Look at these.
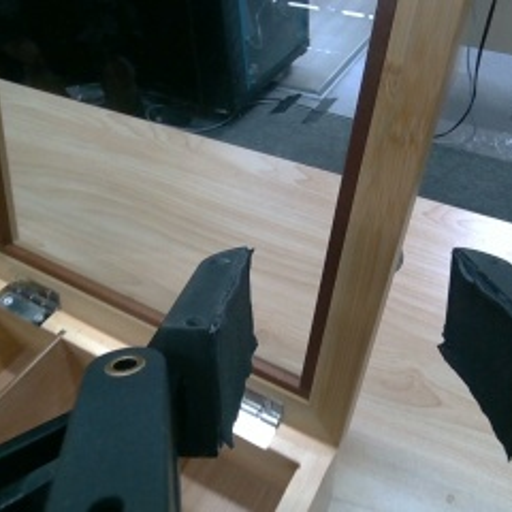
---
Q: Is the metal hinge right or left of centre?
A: Left.
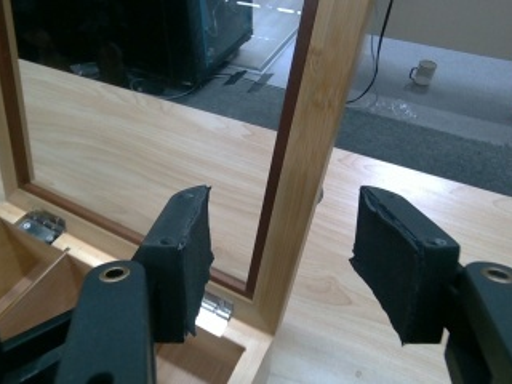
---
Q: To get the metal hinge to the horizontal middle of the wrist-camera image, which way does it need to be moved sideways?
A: Right.
